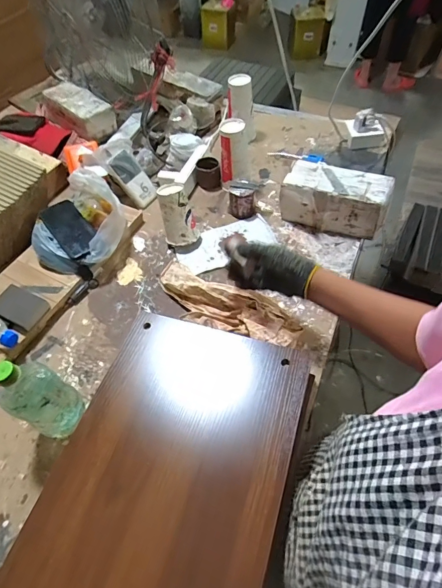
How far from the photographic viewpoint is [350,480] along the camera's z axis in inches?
11.74

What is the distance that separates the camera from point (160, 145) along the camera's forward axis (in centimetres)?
111.3

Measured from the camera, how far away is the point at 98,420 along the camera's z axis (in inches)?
22.32

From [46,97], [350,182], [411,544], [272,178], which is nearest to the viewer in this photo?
[411,544]

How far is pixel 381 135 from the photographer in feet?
3.42

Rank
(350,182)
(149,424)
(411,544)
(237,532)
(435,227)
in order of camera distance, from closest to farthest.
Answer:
(411,544) → (237,532) → (149,424) → (350,182) → (435,227)

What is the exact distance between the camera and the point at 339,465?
12.50 inches

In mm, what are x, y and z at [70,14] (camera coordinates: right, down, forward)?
(-412, -765, 991)

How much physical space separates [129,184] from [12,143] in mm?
399

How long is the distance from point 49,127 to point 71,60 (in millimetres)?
232

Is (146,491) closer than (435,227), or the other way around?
(146,491)

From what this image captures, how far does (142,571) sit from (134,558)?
0.02 m

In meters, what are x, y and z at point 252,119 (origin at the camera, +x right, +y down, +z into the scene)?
(0.096, -0.533, 1.120)

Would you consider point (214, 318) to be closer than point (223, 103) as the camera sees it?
Yes

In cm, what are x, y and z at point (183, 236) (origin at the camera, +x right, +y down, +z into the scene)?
(-8.6, -13.2, 85.3)

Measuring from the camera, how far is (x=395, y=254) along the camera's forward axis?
1679 millimetres

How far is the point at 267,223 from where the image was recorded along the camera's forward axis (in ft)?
2.93

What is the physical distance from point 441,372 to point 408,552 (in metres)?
0.12

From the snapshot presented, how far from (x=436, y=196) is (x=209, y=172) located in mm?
1506

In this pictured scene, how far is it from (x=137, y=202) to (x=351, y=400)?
1085 mm

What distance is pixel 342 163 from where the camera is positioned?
101.2 centimetres

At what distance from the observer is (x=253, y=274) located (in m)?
0.64

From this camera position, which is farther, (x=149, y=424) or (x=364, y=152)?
(x=364, y=152)
